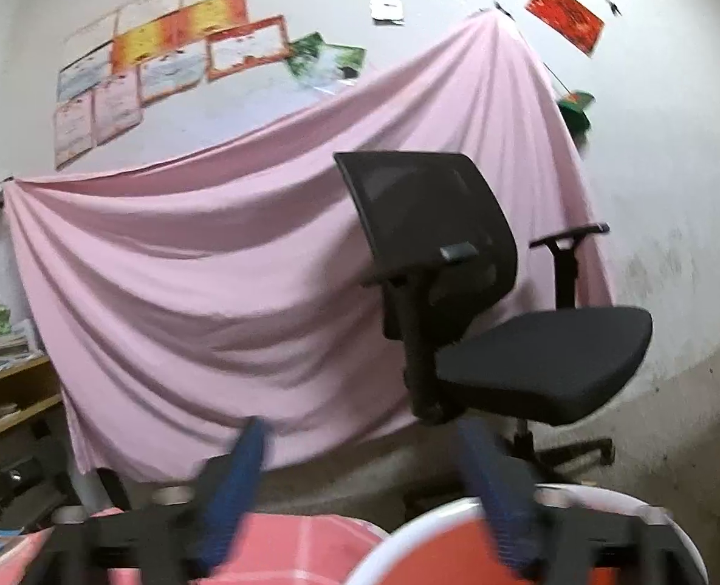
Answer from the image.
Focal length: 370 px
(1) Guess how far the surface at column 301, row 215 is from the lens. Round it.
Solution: 101cm
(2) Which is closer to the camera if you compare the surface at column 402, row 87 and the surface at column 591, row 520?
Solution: the surface at column 591, row 520
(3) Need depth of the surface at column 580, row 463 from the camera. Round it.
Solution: 89cm
